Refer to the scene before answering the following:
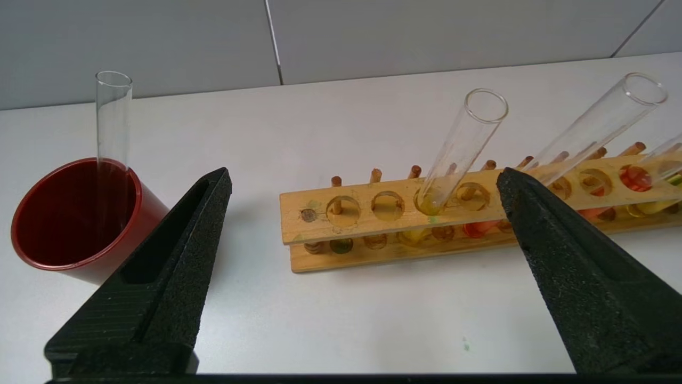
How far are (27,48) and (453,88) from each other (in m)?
0.435

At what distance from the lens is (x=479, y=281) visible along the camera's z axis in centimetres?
29.6

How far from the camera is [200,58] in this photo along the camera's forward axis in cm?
35.6

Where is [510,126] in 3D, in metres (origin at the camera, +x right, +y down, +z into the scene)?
(0.188, -0.068, 0.371)

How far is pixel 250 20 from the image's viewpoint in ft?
1.060

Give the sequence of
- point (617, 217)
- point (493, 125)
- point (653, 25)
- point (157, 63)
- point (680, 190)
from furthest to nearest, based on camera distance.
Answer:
point (653, 25) > point (157, 63) > point (617, 217) > point (680, 190) > point (493, 125)

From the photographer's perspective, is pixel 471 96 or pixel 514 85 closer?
pixel 471 96

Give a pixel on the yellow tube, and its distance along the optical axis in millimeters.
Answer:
(459, 152), 164 millimeters

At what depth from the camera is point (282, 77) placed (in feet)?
1.278

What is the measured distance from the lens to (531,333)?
0.275 meters

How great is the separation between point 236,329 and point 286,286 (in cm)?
5.2

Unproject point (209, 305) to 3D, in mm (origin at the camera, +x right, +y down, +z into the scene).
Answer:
(-108, 97, 288)

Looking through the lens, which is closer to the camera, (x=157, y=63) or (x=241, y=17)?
(x=241, y=17)

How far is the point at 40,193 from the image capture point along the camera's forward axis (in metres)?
0.238

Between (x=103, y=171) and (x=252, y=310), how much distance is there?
0.153 m

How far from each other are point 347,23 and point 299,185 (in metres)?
0.166

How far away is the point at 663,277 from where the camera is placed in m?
0.297

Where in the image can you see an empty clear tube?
(112, 138)

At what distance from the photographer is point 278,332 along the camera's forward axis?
278mm
